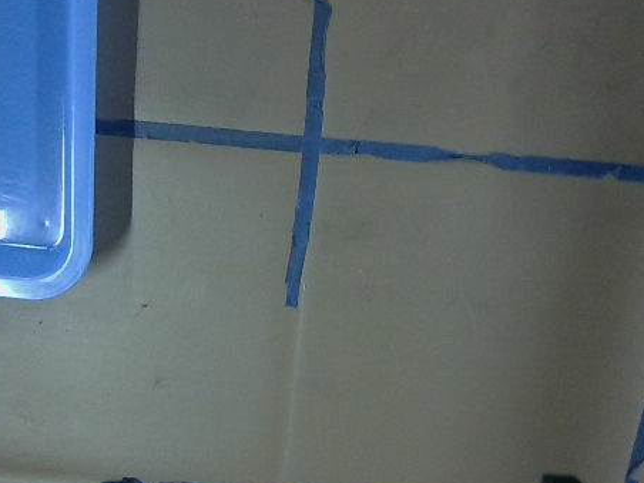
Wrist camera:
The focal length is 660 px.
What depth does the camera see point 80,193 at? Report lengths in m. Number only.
0.361
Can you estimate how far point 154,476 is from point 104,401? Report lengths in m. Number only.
0.064
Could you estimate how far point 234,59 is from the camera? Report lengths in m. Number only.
0.378
